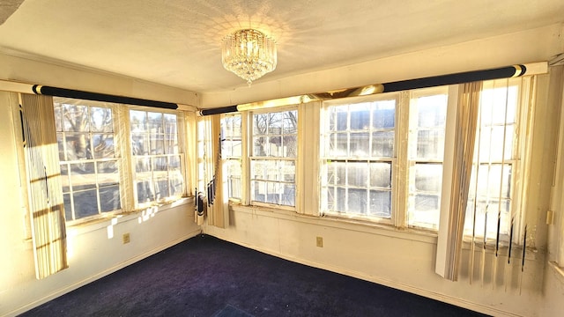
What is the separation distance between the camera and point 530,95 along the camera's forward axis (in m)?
1.74

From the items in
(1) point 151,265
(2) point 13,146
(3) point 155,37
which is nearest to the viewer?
(3) point 155,37

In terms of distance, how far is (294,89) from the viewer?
282 cm

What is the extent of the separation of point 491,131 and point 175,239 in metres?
4.02

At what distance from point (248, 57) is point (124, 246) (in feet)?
9.35

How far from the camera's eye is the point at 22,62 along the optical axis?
2100 millimetres

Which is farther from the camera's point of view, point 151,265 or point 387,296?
point 151,265

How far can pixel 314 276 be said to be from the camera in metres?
2.61

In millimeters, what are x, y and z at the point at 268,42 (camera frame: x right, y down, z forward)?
(-99, -839, 1633)

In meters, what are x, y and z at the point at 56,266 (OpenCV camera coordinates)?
(-2.24, 1.08, 2.25)

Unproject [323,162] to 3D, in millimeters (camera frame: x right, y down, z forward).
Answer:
(499, 47, 2689)

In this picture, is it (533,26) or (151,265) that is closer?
(533,26)

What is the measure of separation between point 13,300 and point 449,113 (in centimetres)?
426

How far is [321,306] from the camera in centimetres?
214

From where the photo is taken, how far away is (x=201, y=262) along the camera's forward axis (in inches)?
116

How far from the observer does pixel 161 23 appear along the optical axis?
61.1 inches

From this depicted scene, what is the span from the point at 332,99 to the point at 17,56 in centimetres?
303

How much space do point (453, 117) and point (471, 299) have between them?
165cm

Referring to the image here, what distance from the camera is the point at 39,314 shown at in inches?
81.8

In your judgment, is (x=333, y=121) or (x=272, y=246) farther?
(x=272, y=246)

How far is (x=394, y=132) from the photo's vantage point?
7.61 feet

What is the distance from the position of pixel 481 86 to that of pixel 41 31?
339 centimetres

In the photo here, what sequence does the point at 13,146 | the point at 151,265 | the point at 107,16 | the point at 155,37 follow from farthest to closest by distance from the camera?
the point at 151,265 > the point at 13,146 > the point at 155,37 > the point at 107,16
